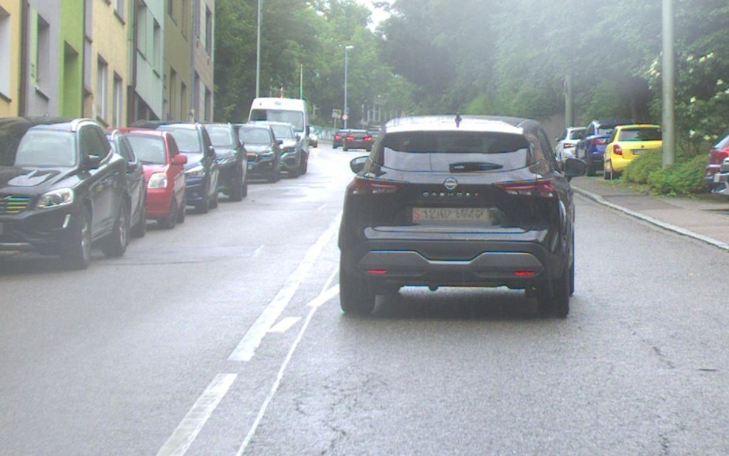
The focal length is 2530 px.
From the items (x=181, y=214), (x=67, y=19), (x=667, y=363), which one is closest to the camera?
(x=667, y=363)

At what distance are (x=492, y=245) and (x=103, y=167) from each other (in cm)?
994

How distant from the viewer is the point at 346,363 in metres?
16.1

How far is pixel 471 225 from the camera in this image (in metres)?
19.0

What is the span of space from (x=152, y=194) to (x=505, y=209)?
12.8 meters

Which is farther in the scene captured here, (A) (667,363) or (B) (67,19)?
(B) (67,19)

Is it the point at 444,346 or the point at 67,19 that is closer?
the point at 444,346

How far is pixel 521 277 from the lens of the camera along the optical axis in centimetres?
1891

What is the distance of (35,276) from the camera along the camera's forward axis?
1045 inches

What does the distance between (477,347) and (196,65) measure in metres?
54.6

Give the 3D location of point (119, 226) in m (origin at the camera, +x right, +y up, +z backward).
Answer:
(-2.74, 0.01, -28.47)

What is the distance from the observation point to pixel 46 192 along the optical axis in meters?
27.0

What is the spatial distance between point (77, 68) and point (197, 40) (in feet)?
81.2

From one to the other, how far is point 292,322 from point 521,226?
189cm

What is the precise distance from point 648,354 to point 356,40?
350 centimetres

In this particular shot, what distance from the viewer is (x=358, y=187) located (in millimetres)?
19036

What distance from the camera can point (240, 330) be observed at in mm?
18864

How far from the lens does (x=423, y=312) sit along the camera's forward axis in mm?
20474

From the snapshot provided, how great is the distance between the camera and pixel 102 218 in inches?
1084

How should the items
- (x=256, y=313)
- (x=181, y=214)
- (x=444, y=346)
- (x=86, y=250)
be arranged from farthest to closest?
1. (x=181, y=214)
2. (x=86, y=250)
3. (x=256, y=313)
4. (x=444, y=346)

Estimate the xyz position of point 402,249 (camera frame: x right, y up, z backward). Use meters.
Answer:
(0.28, -0.16, -19.04)

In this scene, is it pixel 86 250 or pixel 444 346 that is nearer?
pixel 444 346

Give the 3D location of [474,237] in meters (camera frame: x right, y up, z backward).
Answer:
(0.83, -0.07, -19.02)
